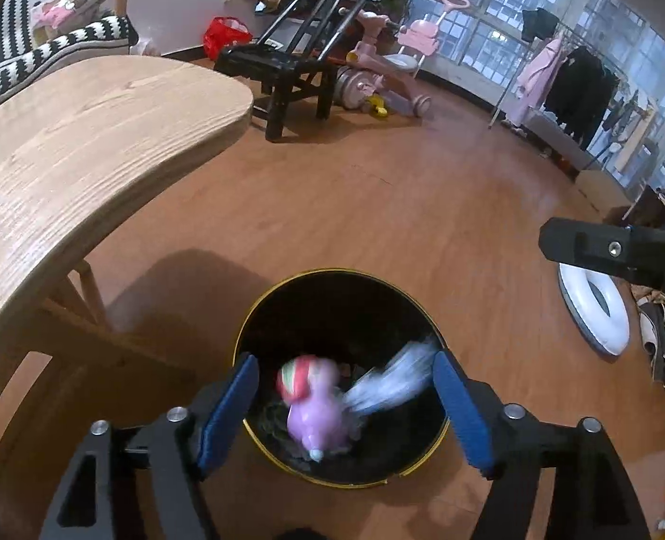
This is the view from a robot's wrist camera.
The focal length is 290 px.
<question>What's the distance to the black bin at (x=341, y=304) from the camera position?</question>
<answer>roughly 39.4 cm</answer>
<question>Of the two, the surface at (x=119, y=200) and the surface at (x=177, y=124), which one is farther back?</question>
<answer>the surface at (x=177, y=124)</answer>
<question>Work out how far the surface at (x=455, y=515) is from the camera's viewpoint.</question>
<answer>roughly 38.9 cm</answer>
